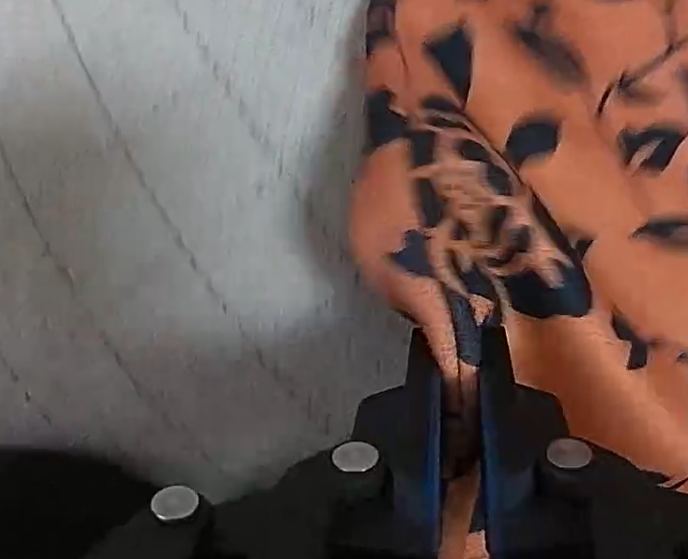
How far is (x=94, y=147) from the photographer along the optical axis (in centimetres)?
13.0

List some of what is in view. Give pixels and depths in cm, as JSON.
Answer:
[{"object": "quilted mattress", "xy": [30, 20], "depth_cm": 13.5}, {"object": "orange floral garment", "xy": [686, 112], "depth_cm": 15.3}]

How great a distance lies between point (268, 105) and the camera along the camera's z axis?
0.139 meters

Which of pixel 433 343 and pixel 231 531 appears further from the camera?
pixel 433 343

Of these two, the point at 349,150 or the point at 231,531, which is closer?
the point at 231,531

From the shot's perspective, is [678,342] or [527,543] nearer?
[527,543]

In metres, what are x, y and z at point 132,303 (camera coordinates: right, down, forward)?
(-0.048, 0.007, 0.126)

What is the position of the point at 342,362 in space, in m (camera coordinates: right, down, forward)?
(-0.001, 0.019, 0.130)

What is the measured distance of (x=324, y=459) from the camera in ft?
0.278

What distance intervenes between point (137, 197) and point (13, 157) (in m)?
0.037

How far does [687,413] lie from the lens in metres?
0.131

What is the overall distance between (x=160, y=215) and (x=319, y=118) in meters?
0.046

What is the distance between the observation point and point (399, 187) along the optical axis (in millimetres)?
124

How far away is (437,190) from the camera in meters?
0.123

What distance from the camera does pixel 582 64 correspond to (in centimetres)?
15.4

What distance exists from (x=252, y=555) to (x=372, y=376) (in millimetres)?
67

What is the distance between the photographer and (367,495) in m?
0.078

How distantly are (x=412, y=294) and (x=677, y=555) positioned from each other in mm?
68
